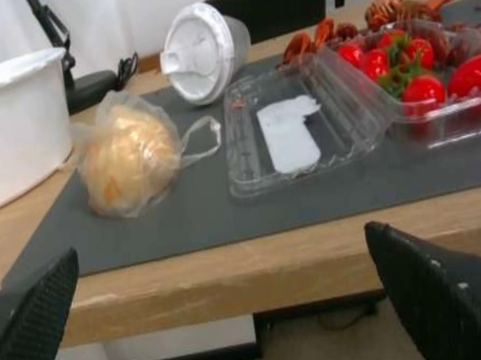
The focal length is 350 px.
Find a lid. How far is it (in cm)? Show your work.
Location: (196, 58)
Opposite edges: (165, 42), (232, 64)
Apparent size = sqrt((232 - 165)**2 + (64 - 42)**2) = 71 px
Actual size ~ 8.6 cm
Distance from the camera = focal length * actual size / apparent size = 350 * 8.6 / 71 = 42.4 cm
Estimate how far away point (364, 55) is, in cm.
32.9
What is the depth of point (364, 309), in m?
1.20
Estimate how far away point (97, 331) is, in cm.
21.6
